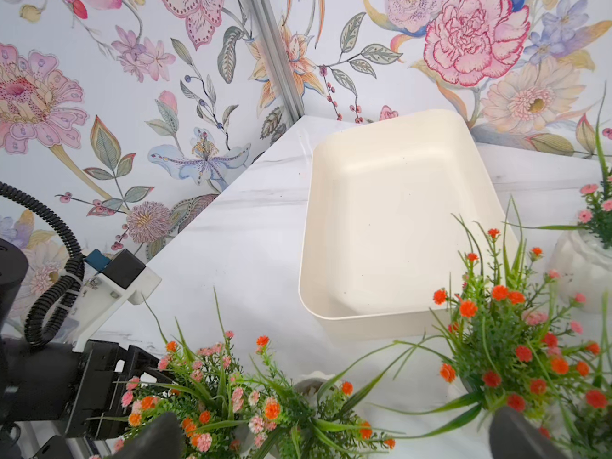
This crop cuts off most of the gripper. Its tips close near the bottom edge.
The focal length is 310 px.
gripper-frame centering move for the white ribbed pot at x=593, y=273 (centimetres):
right 26.7 and down 6.5
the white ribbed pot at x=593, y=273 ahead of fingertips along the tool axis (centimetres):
21.5
